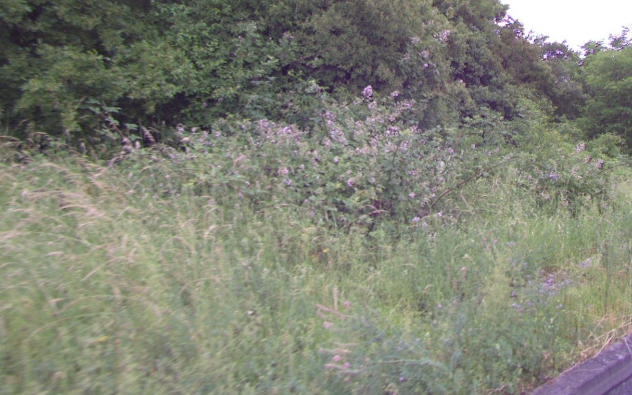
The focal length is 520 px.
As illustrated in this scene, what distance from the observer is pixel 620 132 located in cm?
1630

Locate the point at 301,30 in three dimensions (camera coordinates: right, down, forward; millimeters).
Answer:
(-247, -2820, 8948)

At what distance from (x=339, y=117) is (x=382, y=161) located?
1973mm

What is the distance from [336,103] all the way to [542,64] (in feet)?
42.4

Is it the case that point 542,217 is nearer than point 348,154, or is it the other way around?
point 348,154

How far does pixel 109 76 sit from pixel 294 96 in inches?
109

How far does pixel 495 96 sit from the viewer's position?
16145 mm

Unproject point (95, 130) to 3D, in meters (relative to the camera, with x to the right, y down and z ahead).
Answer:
(-3.24, -0.97, 8.05)

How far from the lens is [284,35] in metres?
8.68

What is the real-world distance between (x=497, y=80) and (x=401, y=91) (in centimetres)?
918

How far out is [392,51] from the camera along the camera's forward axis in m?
9.97

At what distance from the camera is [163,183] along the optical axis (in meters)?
6.39

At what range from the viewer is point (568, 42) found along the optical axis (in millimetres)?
18422

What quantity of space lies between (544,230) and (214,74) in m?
6.13

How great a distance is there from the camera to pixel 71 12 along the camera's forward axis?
8122mm

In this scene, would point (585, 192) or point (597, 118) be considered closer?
point (585, 192)

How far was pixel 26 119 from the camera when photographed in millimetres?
8416

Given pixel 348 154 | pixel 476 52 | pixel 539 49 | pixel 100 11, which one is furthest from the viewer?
pixel 539 49

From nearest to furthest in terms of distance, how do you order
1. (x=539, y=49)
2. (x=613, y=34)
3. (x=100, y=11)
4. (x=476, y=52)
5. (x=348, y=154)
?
(x=348, y=154) → (x=100, y=11) → (x=476, y=52) → (x=539, y=49) → (x=613, y=34)

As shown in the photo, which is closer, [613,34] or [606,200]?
[606,200]

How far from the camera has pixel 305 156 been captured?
6108 mm

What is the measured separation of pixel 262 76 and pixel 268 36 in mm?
742

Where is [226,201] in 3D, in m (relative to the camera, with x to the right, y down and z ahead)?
(-0.88, 0.03, 5.35)
